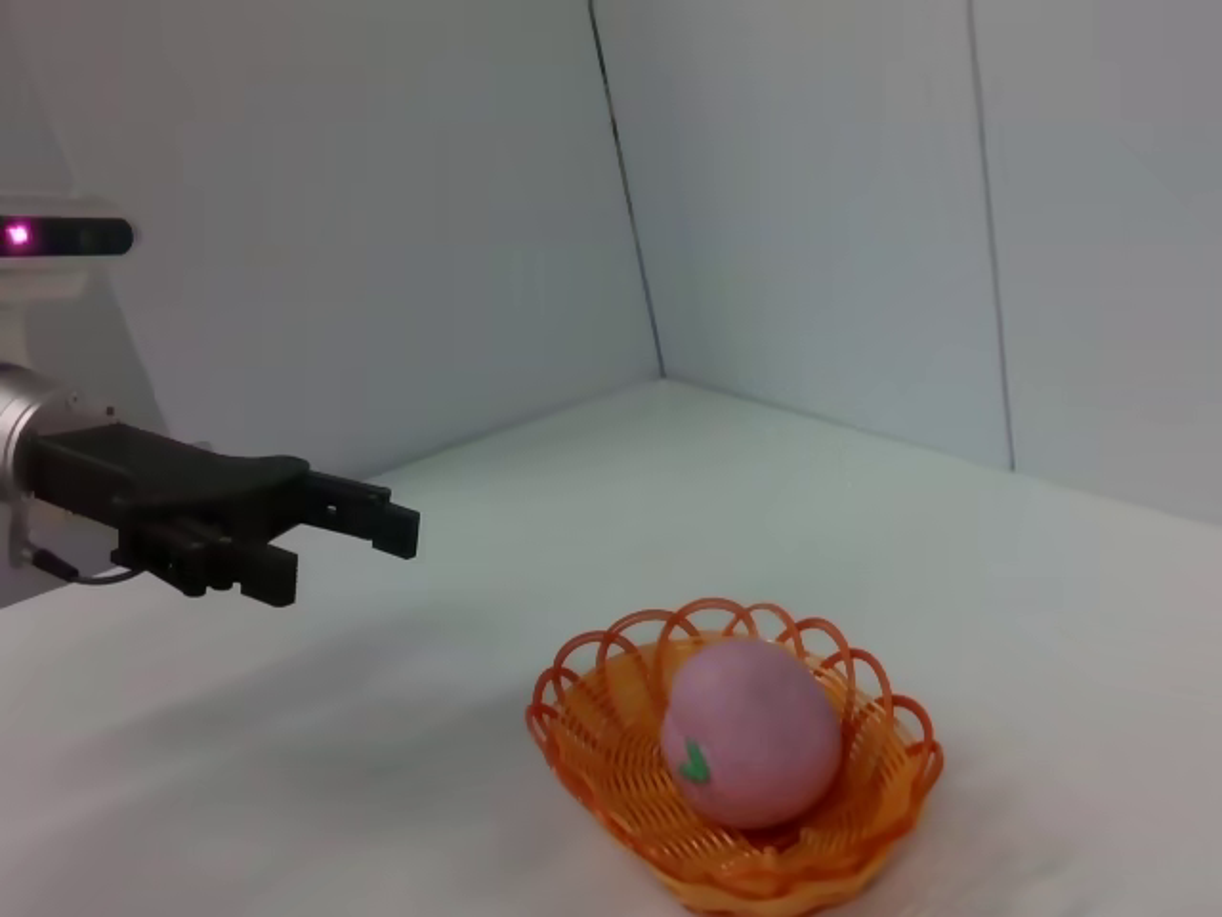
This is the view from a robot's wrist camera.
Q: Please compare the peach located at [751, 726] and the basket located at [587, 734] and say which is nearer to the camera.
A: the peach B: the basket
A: A: the peach
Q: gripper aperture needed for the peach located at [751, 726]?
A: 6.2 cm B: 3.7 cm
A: A: 6.2 cm
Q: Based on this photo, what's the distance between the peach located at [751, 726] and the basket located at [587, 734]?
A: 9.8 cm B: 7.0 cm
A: A: 9.8 cm
